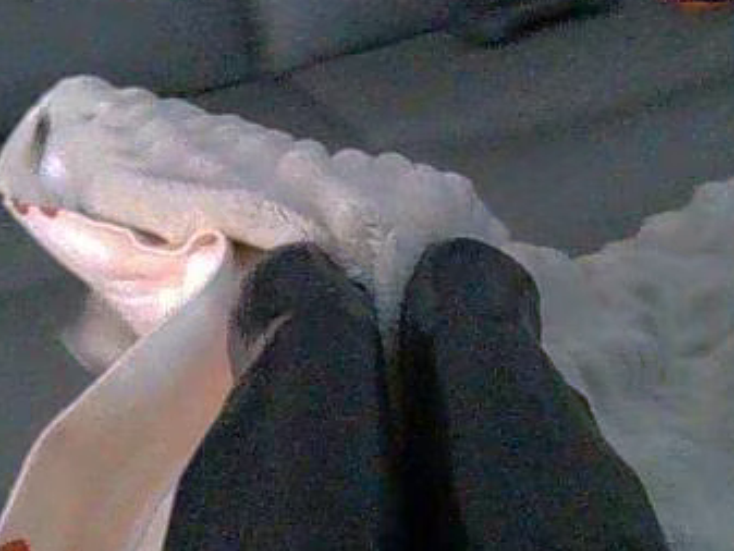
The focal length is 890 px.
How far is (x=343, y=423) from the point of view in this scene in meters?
0.07

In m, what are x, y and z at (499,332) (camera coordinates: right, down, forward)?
(0.012, 0.005, 0.081)

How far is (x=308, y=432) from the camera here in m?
0.07

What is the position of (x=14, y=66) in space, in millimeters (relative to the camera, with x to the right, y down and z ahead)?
(-376, -223, 916)

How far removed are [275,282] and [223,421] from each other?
0.02 m

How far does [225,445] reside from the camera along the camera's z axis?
68 mm

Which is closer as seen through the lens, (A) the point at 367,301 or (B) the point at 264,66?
(A) the point at 367,301

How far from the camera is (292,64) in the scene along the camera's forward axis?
40.69 inches

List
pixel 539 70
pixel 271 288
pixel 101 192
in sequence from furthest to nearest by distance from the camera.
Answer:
1. pixel 539 70
2. pixel 101 192
3. pixel 271 288

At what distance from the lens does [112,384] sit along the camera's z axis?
10.1 centimetres

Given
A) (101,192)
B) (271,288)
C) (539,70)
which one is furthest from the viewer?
(539,70)

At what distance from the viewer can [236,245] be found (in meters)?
0.11

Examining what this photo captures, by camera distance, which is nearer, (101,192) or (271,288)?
(271,288)

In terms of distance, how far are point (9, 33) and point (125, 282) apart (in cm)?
88.6

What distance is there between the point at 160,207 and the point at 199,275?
0.68 inches

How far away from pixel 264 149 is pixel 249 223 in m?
0.03

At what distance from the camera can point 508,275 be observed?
0.309 feet

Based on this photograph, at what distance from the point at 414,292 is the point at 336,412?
0.03 meters

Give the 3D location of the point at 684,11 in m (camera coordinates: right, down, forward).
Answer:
(0.367, -0.305, 1.032)

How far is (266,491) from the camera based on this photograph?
62 millimetres

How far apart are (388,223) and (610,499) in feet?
0.15

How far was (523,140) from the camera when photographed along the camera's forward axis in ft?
2.76

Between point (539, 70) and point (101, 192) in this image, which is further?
point (539, 70)
